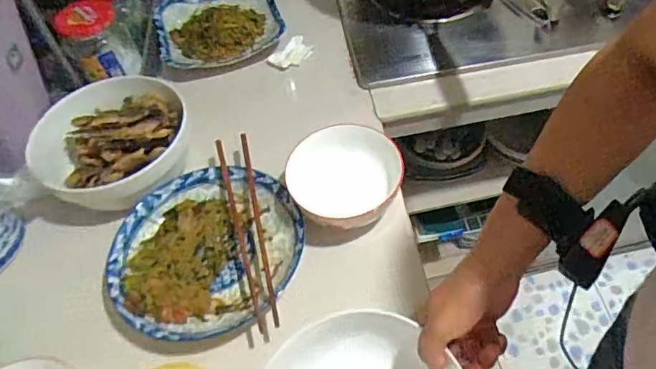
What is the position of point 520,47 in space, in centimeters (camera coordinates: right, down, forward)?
(28.0, -19.9, 73.2)

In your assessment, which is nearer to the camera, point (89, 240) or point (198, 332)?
point (198, 332)

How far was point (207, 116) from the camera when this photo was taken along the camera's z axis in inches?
32.99

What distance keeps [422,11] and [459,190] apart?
14.27 inches

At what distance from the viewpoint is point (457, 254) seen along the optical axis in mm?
1266

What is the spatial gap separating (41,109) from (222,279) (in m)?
0.32

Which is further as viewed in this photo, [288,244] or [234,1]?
[234,1]

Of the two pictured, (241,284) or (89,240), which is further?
(89,240)

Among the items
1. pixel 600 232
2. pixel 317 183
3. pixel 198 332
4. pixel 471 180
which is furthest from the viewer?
pixel 471 180

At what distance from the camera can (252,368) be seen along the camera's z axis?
544 millimetres

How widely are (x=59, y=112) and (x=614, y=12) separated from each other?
0.78m

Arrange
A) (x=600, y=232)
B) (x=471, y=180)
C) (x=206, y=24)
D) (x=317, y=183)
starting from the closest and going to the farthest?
(x=600, y=232)
(x=317, y=183)
(x=206, y=24)
(x=471, y=180)

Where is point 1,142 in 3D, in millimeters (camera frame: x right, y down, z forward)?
(-385, -52, 673)

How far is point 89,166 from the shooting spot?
0.64m

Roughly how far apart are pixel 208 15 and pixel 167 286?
40.5 cm

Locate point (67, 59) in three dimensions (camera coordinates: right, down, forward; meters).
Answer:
(-0.318, -0.157, 0.679)

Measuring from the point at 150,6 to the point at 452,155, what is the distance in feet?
1.81

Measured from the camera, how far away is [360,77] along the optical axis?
73.5 centimetres

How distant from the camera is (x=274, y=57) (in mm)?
769

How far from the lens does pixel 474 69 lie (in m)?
0.73

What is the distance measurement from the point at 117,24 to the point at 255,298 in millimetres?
438

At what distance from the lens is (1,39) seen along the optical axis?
1.988 ft

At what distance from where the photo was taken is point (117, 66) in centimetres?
71.3
